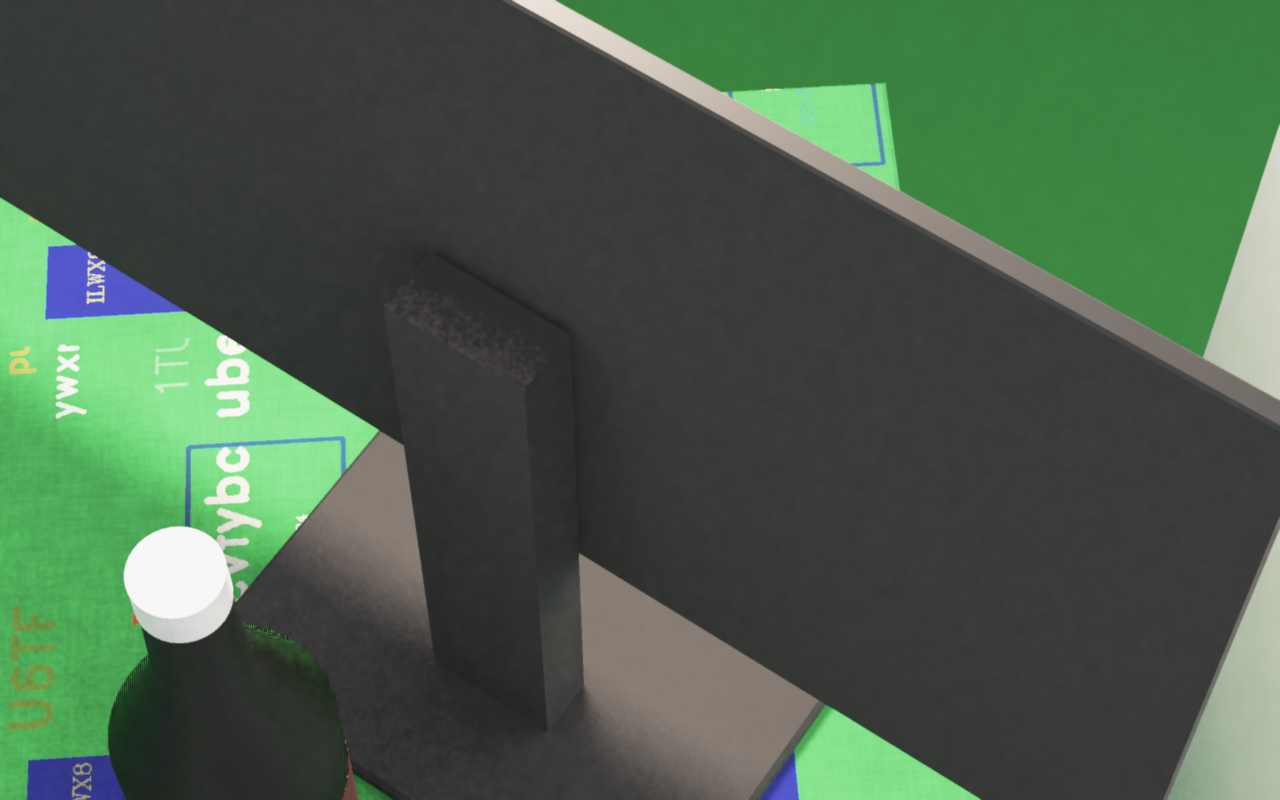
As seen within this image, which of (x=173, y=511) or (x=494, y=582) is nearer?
(x=494, y=582)

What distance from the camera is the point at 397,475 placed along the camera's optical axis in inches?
47.62

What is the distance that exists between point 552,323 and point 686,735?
27.2 centimetres

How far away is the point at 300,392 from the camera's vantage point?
1241 millimetres

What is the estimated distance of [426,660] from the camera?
1.17m

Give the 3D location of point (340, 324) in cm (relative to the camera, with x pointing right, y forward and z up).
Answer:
(-10.6, 103.7, 2.7)

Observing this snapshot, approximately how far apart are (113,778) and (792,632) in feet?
1.01

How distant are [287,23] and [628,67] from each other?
0.14 meters

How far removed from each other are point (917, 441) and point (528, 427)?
148 millimetres

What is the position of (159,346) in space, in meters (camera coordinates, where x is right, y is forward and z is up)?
(-0.205, 1.252, 0.023)

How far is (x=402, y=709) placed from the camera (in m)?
1.16

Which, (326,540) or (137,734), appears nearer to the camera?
(137,734)

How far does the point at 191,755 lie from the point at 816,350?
243 mm

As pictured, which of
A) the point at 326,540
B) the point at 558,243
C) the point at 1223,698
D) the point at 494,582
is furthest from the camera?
the point at 1223,698

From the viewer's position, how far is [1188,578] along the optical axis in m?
0.81

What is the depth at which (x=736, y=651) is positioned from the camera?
1170mm

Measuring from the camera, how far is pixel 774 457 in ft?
2.99

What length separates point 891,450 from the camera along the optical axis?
0.86 metres

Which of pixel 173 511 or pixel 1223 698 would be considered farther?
pixel 1223 698

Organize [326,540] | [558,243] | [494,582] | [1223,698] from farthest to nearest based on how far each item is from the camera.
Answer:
[1223,698] > [326,540] > [494,582] > [558,243]

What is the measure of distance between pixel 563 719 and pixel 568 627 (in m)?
0.07

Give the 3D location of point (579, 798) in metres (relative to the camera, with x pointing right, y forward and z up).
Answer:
(-0.024, 1.139, -0.155)

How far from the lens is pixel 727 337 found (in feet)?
2.85
